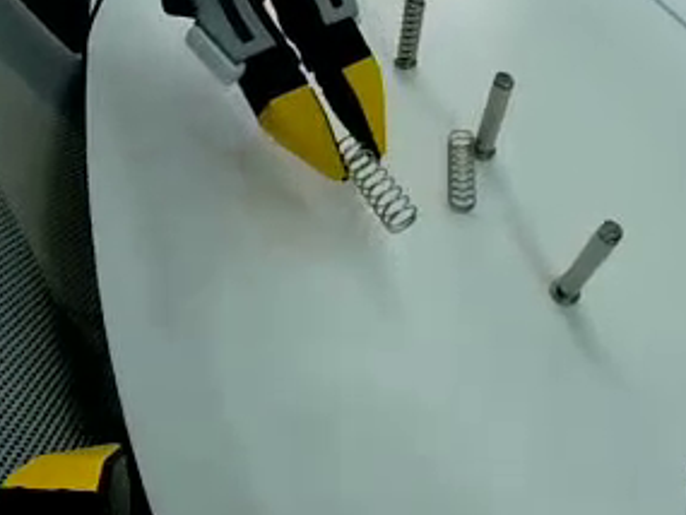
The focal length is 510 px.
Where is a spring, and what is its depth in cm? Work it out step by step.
Position in the image: (376, 184)
Edges: (340, 140), (407, 225)
Size in pixels = √((407 − 340)² + (225 − 140)²) = 108 px
Real size ≈ 5.1 cm
Depth = focal length × real size / size in pixels = 510 × 5.1 / 108 = 24.1 cm
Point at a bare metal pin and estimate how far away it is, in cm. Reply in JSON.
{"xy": [569, 287], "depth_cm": 25.0}
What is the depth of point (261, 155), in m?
0.29
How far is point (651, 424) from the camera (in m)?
0.22
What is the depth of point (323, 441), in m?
0.21
